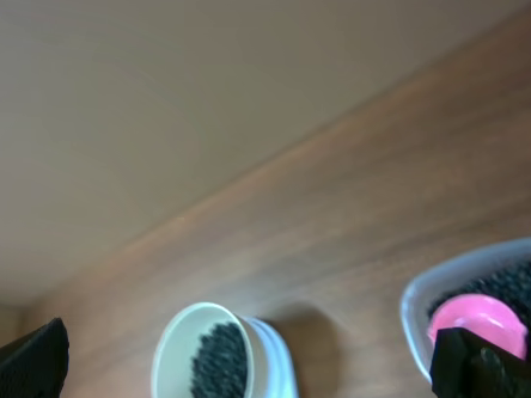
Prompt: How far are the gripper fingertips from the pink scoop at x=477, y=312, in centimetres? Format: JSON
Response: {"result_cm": 35.1}

